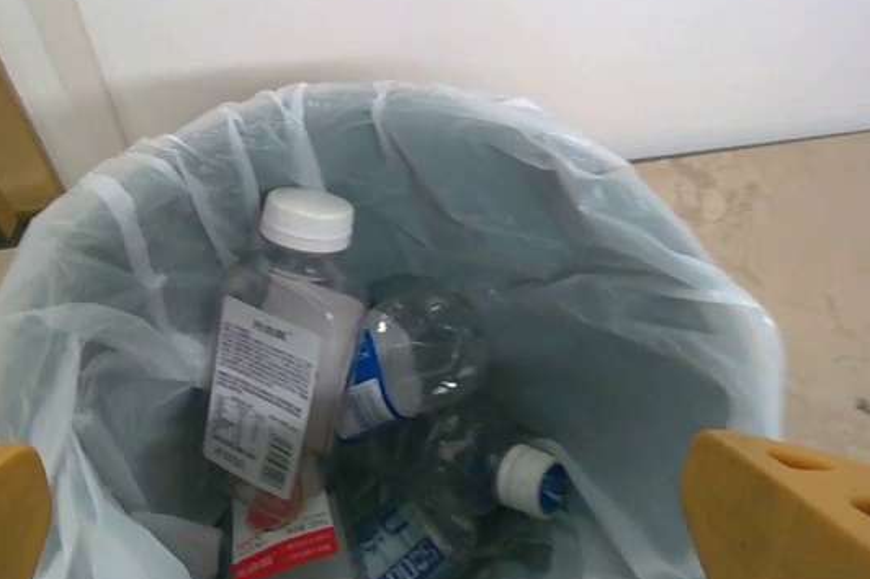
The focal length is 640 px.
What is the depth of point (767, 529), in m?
0.075
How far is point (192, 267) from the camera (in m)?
0.279
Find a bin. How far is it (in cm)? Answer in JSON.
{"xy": [630, 347], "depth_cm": 24.7}
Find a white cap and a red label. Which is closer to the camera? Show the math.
White cap: at (303, 219), depth: about 27.2 cm
Red label: at (314, 547), depth: about 30.2 cm
Compare the depths: 27.2 < 30.2
Answer: white cap
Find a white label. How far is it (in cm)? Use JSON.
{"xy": [267, 359], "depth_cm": 29.2}
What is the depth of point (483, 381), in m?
0.339
